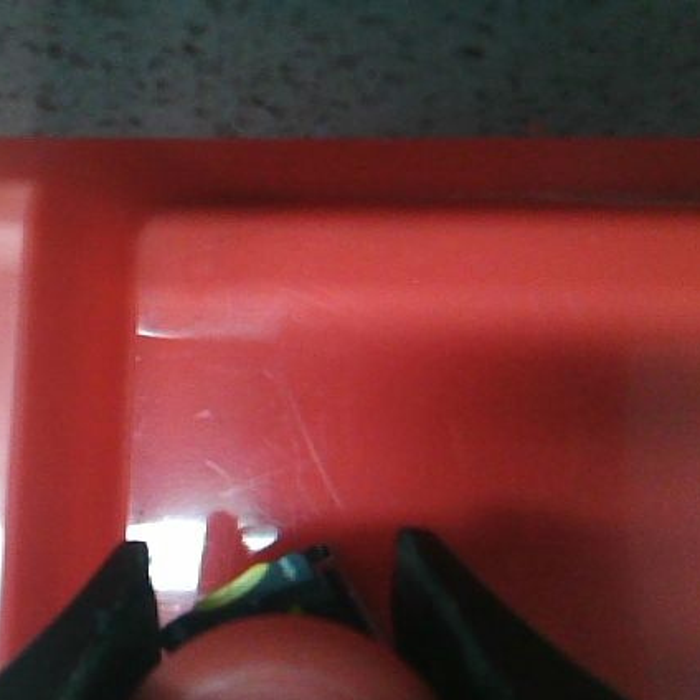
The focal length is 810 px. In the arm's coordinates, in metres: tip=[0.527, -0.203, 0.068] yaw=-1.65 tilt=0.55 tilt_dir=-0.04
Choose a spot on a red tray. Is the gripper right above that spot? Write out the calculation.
Red tray: pixel (525, 347)
Spot straight below the gripper: (289, 600)
Error right in the picture: about 0.047 m
Error up in the picture: about 0.045 m
Picture right, in the arm's axes = (cos(yaw), sin(yaw)) = (cos(-1.65), sin(-1.65)) = (-0.079, -0.997)
Picture up, in the arm's axes = (-sin(yaw), cos(yaw)) = (0.997, -0.079)
Move = error right * picture right + error up * picture up = 0.047 * (-0.079, -0.997) + 0.045 * (0.997, -0.079) = (0.041, -0.050) m
New position = tip + move = (0.527, -0.203) + (0.041, -0.050) = (0.568, -0.253) m
Length of the move = sqrt(0.041^2 + (-0.050)^2) = 0.065 m
Lined up (within 0.02 m)? 0.065 >= 0.02, so no
